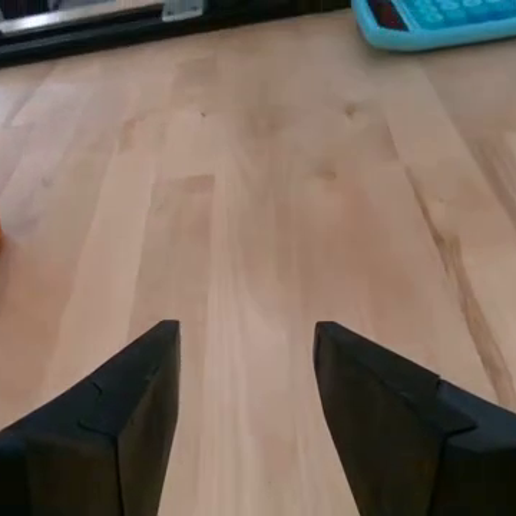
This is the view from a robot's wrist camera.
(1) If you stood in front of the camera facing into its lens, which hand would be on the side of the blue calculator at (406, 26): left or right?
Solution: left
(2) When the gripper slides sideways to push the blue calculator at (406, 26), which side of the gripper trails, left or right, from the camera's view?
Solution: left
